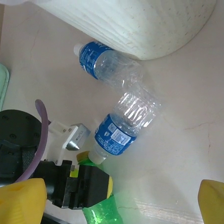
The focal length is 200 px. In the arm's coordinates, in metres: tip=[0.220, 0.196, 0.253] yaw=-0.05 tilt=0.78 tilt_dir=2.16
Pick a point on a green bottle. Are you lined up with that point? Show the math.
Green bottle: at (103, 220)
Going straight down, the gripper lands at: (201, 159)
Gap right in the picture ≈ -0.152 m
Gap up in the picture ≈ -0.104 m
Picture right, in the arm's axes = (cos(yaw), sin(yaw)) = (cos(-0.05), sin(-0.05)) = (0.999, -0.050)
Picture up, in the arm's axes = (-sin(yaw), cos(yaw)) = (0.050, 0.999)
Move = gap right × picture right + gap up × picture up = -0.152 × (0.999, -0.050) + (-0.104) × (0.050, 0.999) = (-0.157, -0.096) m
New position = tip + move = (0.220, 0.196) + (-0.157, -0.096) = (0.063, 0.100) m
Length of the move = √((-0.157)² + (-0.096)²) = 0.184 m
Lined up (within 0.02 m)? 0.184 ≥ 0.02, so no
